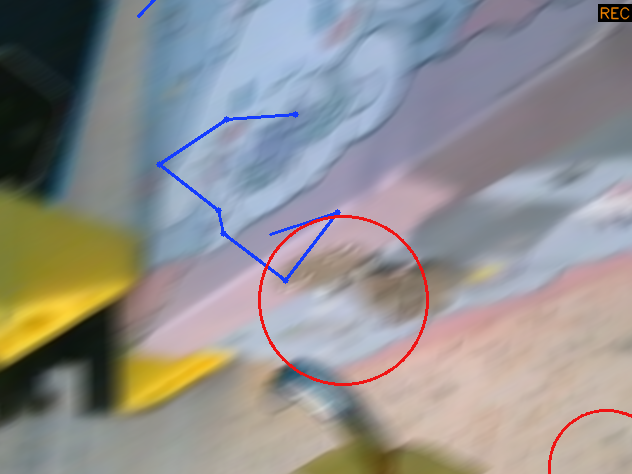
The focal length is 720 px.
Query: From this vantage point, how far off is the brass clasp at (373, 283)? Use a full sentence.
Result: The camera depth at the brass clasp at (373, 283) is 0.151 m.
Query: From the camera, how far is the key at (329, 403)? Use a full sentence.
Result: The distance between the camera and the key at (329, 403) comes out to 0.096 m.
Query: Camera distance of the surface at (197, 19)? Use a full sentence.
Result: The distance between the camera and the surface at (197, 19) comes out to 0.208 m.
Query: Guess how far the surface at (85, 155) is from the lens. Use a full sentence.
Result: From the viewpoint of this photo, the surface at (85, 155) is 0.626 m away.
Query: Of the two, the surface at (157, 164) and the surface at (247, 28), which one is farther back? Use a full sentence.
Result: Of the surface at (157, 164) and the surface at (247, 28), the one farther from the camera is the surface at (157, 164).
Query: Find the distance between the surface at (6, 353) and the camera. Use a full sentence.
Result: By my estimate, the surface at (6, 353) is 0.198 m from the camera.
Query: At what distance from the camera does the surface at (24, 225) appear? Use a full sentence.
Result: The surface at (24, 225) appears at a camera distance of 0.187 m.
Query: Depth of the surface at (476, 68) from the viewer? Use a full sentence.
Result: The picture puts the surface at (476, 68) at a depth of 0.100 m.
